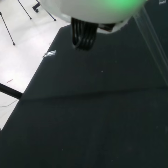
(1) How far off is the rod near (159, 52) from the surface at (148, 125) in mm?
Solution: around 180 mm
(2) Tell me if the surface at (45, 115) is beyond 300 mm from the camera.
Solution: yes
(3) How far is the rod near (159, 52) from me, looking through this camera in mm?
Solution: around 457 mm
(4) What's the z-distance of the surface at (5, 151) from the camera in mm?
Solution: around 449 mm
(5) What is the range offset of the surface at (68, 73) behind the surface at (153, 114) in mm?
Solution: around 188 mm
(6) Could you tell me how far apart the surface at (153, 114) and the surface at (68, 73) really are in mm?
Solution: around 255 mm
(7) Depth reading at the surface at (25, 26) in mm?
Solution: around 3211 mm
